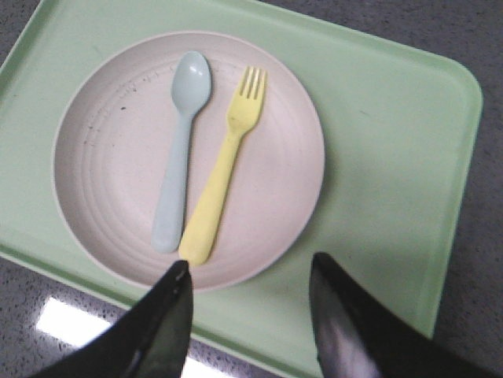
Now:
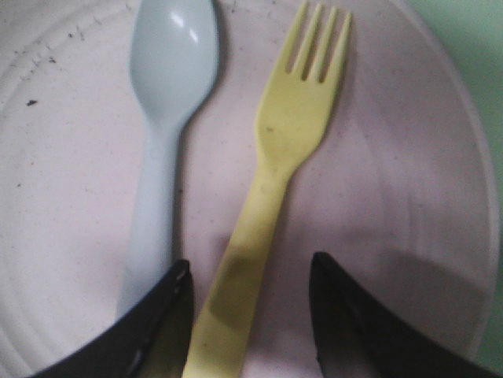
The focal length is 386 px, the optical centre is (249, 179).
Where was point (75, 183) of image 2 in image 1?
[141, 144]
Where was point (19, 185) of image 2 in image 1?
[113, 145]
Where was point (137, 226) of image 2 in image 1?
[170, 161]
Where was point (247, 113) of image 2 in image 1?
[223, 112]
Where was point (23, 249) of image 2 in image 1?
[113, 174]
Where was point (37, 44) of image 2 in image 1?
[129, 82]
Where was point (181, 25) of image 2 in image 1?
[194, 75]
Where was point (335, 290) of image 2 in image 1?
on the gripper
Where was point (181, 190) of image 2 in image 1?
[191, 145]
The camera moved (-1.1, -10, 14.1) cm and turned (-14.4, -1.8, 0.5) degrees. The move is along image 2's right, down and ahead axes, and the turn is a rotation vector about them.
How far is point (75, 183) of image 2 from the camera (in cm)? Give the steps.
Match in image 1: (141, 144)
Lens distortion: small
Corrected for the turn = (141, 144) rotated by (14.4, 1.8, -0.5) degrees = (148, 43)
Parallax in y = 43 − 183 = -140 px
Pixels from centre = 43 − 179 = -136 px
Depth = (focal length × move down − pixels from centre × move ahead) ÷ parallax = (386 × (-10) − (-136) × 14.1) ÷ (-140) = (-3860 − (-1917.6)) ÷ (-140) = -1942.4 ÷ (-140) = 13.9 cm
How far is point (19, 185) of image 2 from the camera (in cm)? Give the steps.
Match in image 1: (113, 145)
Lens distortion: small
Corrected for the turn = (113, 145) rotated by (14.4, 1.8, -0.5) degrees = (119, 45)
Parallax in y = 45 − 185 = -140 px
Pixels from centre = 45 − 179 = -134 px
Depth = (focal length × move down − pixels from centre × move ahead) ÷ parallax = (386 × (-10) − (-134) × 14.1) ÷ (-140) = (-3860 − (-1889.4)) ÷ (-140) = -1970.6 ÷ (-140) = 14.1 cm
